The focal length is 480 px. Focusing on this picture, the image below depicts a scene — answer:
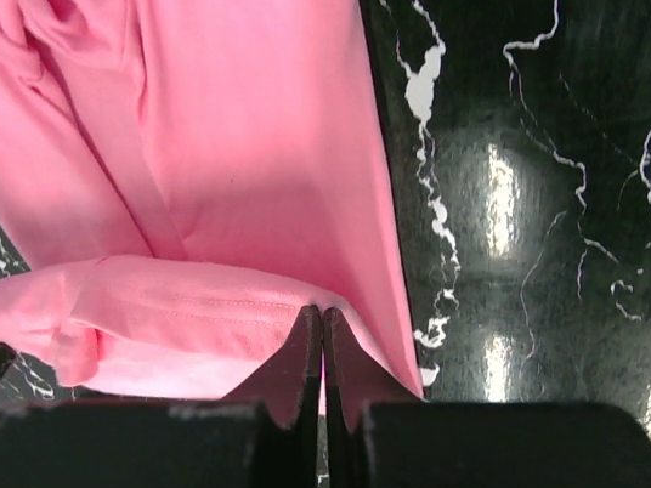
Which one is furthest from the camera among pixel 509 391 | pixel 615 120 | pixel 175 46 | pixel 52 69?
pixel 509 391

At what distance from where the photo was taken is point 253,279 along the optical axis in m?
0.182

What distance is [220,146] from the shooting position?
0.216 metres

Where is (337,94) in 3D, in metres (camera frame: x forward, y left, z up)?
(0.188, -0.005, 0.059)

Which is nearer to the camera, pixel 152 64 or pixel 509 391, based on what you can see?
pixel 152 64

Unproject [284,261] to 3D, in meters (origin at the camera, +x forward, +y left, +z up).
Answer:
(0.238, 0.020, -0.009)

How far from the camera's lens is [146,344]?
0.193m

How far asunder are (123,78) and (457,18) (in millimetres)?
142

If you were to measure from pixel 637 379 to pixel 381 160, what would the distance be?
0.161 m

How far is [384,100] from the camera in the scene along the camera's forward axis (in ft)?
0.614

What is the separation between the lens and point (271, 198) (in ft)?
0.734

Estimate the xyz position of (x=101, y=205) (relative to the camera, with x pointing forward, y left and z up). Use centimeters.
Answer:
(25.2, 11.9, 2.0)

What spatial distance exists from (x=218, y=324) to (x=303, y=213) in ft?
0.222

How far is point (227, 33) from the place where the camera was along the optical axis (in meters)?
0.186

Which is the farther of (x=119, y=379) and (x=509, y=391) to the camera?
(x=509, y=391)

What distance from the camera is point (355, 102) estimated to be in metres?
0.189

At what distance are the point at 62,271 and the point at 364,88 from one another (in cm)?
16.0

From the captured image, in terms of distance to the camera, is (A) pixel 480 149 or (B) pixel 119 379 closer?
(A) pixel 480 149

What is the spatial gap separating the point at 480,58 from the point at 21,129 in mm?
217

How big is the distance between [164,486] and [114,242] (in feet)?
0.834

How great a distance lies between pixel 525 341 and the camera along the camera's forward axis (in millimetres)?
229

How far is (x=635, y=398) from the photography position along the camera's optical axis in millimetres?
228

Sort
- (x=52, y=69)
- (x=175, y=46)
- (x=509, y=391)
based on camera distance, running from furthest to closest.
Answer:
(x=509, y=391), (x=52, y=69), (x=175, y=46)
